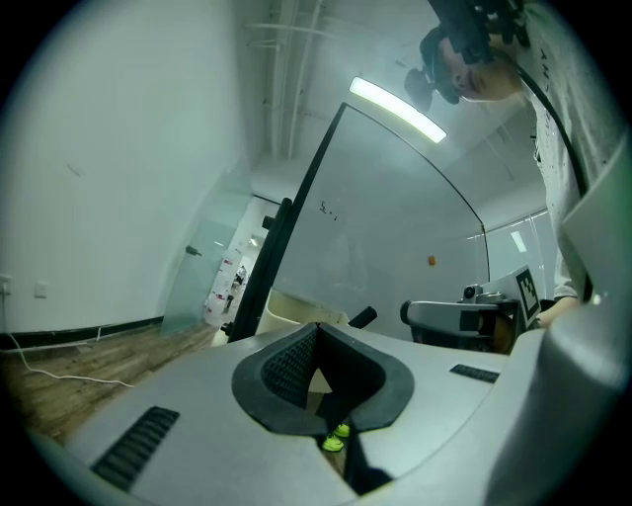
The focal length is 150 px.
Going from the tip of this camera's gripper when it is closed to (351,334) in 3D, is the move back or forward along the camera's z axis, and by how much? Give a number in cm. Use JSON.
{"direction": "back", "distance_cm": 2.1}

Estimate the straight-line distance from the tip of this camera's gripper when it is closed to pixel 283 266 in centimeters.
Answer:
17.3

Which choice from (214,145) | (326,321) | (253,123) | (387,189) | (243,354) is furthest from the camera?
(253,123)

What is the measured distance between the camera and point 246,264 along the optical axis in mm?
2991

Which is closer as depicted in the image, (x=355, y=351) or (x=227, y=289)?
(x=355, y=351)

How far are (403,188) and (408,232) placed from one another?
16.7 cm

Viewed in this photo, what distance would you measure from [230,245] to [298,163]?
7.106 feet

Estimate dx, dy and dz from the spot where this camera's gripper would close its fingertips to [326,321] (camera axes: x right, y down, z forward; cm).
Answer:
(0.7, 5.3, 10.6)

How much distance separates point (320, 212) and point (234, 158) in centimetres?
236.5

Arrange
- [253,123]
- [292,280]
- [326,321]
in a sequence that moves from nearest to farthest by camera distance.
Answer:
[326,321]
[292,280]
[253,123]

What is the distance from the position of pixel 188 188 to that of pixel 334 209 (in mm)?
1791

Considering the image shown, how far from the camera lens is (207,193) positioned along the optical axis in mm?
1565

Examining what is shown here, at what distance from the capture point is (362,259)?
1.074 feet

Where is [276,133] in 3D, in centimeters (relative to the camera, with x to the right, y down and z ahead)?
(-73.5, -215.1, 224.2)

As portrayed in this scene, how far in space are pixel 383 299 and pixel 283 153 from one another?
3334 millimetres

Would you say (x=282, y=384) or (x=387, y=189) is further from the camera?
(x=387, y=189)

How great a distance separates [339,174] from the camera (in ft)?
1.169

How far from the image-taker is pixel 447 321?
0.105 meters

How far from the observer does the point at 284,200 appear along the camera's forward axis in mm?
284

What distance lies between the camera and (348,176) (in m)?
0.365

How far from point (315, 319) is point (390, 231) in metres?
0.302

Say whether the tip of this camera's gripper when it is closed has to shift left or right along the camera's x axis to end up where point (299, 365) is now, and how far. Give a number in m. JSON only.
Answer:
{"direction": "left", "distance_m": 0.018}

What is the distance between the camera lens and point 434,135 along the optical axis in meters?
1.328

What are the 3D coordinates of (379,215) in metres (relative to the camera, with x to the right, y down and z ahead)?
(0.168, -0.097, 0.373)

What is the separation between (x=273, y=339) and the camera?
8.0 centimetres

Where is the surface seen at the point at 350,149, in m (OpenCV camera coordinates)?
(0.102, -0.313, 0.396)

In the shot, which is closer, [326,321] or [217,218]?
[326,321]
